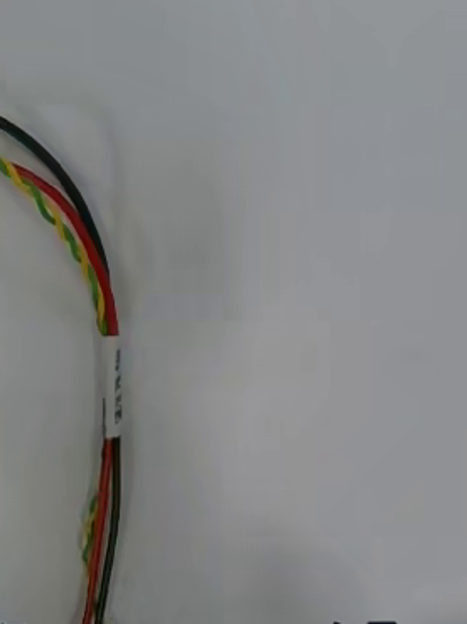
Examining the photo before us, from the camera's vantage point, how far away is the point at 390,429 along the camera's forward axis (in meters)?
0.147

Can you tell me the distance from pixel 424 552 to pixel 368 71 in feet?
0.359

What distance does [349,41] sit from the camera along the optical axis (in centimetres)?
11.8

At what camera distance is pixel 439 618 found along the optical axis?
0.554 ft

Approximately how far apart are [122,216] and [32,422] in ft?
0.165

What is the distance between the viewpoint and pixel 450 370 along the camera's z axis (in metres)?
0.143

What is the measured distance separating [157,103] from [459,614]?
142mm

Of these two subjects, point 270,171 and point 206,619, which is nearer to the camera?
point 270,171

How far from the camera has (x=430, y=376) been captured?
0.143 meters

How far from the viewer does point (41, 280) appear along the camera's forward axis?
0.428ft

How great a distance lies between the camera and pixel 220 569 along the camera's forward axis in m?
0.159

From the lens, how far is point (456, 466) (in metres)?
0.152

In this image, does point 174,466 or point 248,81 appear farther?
point 174,466

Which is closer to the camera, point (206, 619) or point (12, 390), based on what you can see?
point (12, 390)

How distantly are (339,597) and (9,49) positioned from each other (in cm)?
14.3

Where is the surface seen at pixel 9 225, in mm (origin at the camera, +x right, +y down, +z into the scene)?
(-43, -17, 126)

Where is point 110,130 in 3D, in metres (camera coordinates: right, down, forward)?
(-0.023, -0.033, 0.121)

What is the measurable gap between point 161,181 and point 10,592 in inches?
4.24

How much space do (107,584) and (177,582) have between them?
0.67 inches

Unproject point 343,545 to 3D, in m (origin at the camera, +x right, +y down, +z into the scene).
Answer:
(0.026, 0.055, 0.159)

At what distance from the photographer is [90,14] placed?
0.373 ft
